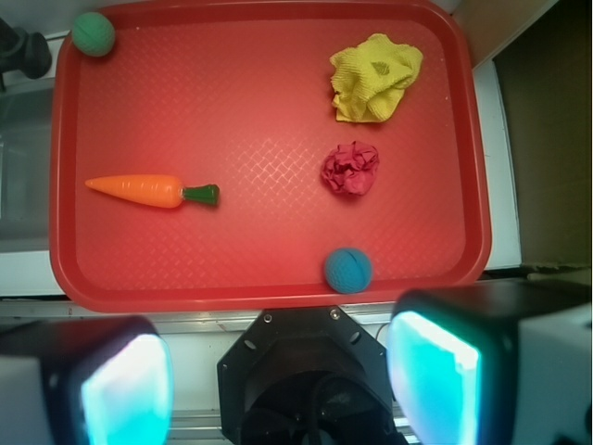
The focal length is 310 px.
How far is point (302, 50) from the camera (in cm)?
29.2
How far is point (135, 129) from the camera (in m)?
0.284
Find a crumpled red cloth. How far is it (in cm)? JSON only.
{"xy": [350, 170], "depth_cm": 26.5}
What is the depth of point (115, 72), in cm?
28.6
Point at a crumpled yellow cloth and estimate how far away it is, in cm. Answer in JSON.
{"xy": [372, 76], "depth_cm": 26.2}
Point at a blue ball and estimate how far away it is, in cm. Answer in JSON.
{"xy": [348, 269], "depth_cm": 26.0}
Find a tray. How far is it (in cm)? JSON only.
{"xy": [259, 286], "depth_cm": 28.0}
